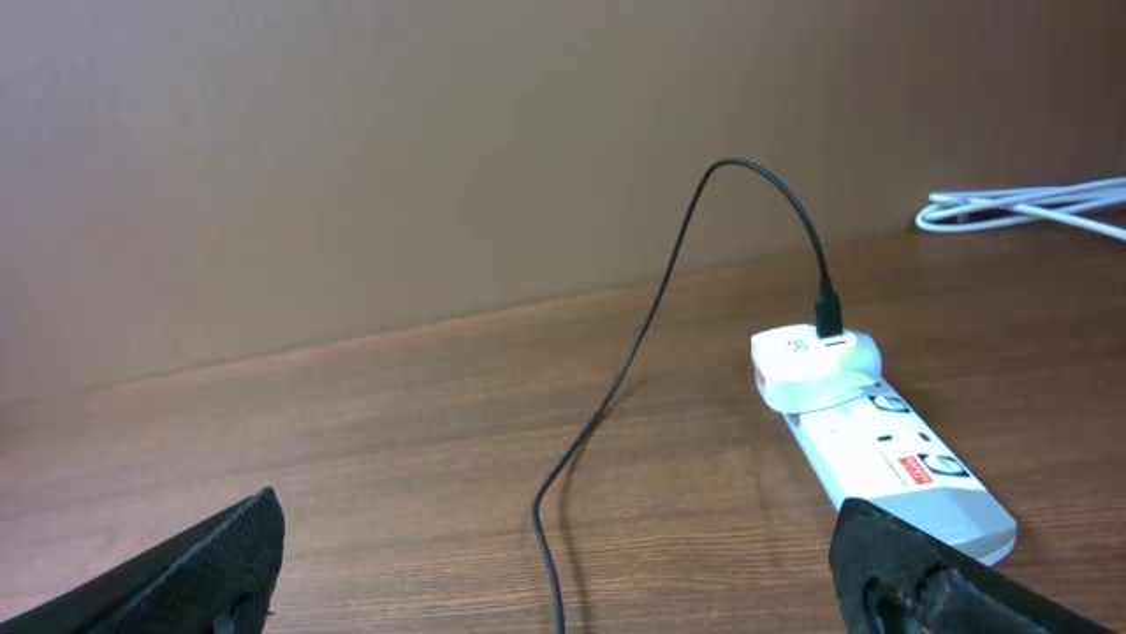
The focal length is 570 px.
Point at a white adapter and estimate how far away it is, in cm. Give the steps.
Location: (815, 372)
Opposite edges: (810, 326), (824, 407)
Size in pixels = √((824 − 810)² + (407 − 326)²) = 82 px
Real size ≈ 5.1 cm
Depth = focal length × real size ÷ size in pixels = 570 × 5.1 ÷ 82 = 35.5 cm
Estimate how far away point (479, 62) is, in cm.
53.5
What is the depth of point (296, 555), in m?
0.368
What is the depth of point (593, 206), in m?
0.594
